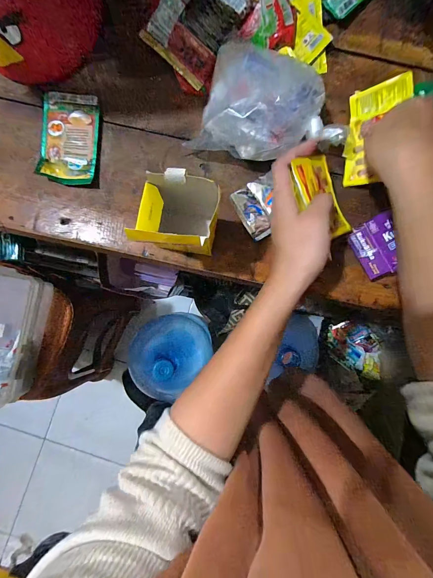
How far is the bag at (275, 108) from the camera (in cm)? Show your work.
Edge pixels: (188, 141), (343, 141)
Actual size: about 16.2 cm
Apparent size = 343 - 188 = 155 px
Focal length: about 280 px
Distance = focal length * actual size / apparent size = 280 * 16.2 / 155 = 29.3 cm
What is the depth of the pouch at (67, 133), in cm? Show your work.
Edge pixels: (74, 94), (64, 184)
Actual size: about 10.2 cm
Apparent size = sqrt((74 - 64)^2 + (184 - 94)^2) = 91 px
Distance = focal length * actual size / apparent size = 280 * 10.2 / 91 = 31.4 cm
